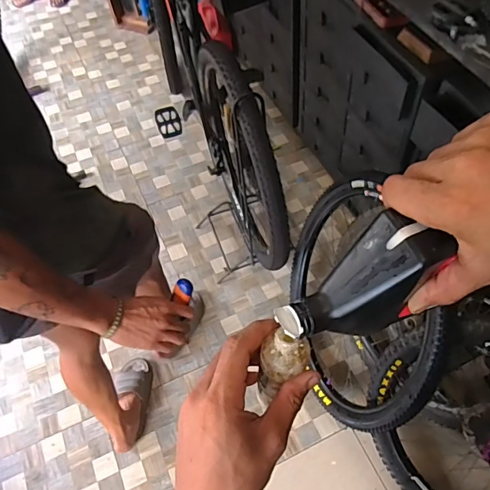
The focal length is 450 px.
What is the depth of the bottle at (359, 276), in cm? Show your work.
Edge pixels: (294, 338), (416, 222)
True size ≈ 12.0 cm
Apparent size = √((416 - 294)² + (338 - 222)²) = 168 px
Depth = focal length × true size / apparent size = 450 × 12.0 / 168 = 32.1 cm
